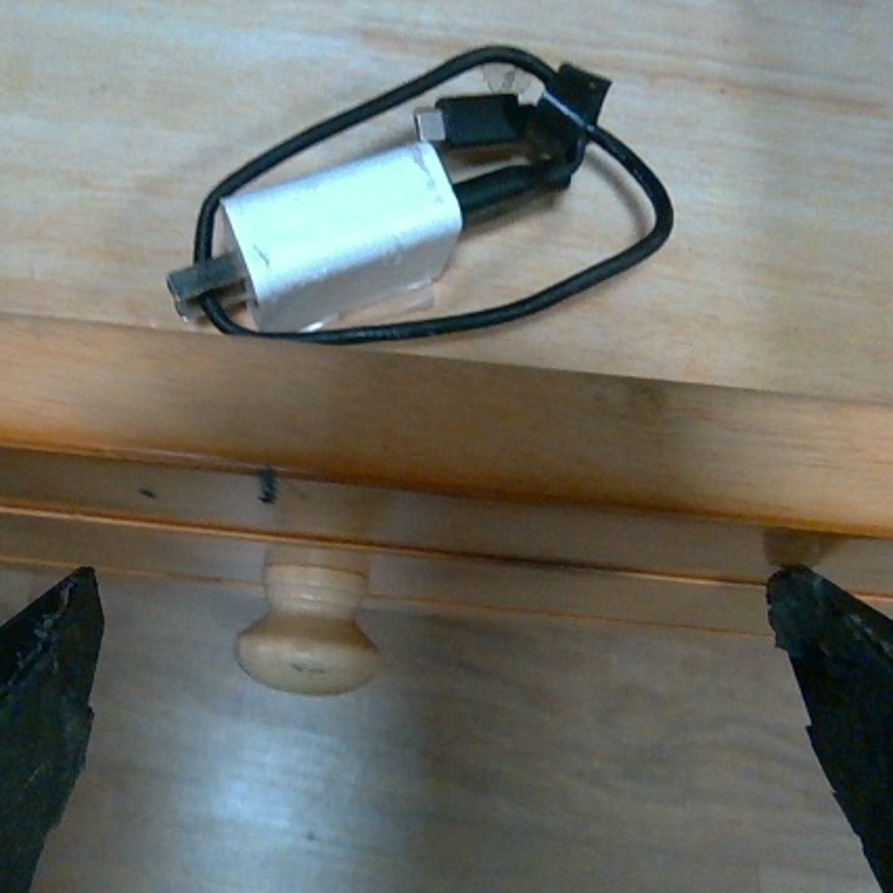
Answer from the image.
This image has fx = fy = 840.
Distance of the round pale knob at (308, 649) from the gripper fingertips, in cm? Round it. 3 centimeters
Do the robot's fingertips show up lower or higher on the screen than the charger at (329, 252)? lower
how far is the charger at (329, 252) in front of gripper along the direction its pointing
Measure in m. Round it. 0.08 meters
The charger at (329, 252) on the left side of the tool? yes
